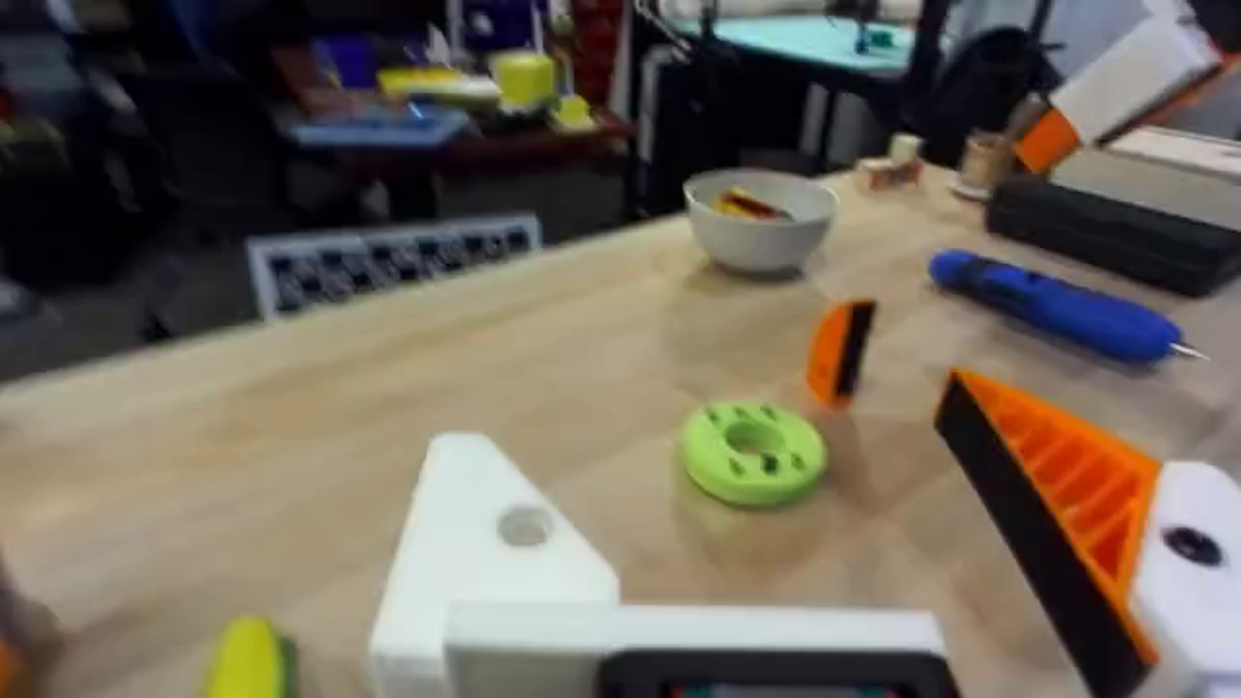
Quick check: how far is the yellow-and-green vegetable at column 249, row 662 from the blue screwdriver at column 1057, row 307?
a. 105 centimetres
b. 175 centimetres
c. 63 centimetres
c
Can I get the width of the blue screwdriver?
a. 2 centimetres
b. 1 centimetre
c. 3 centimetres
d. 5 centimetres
d
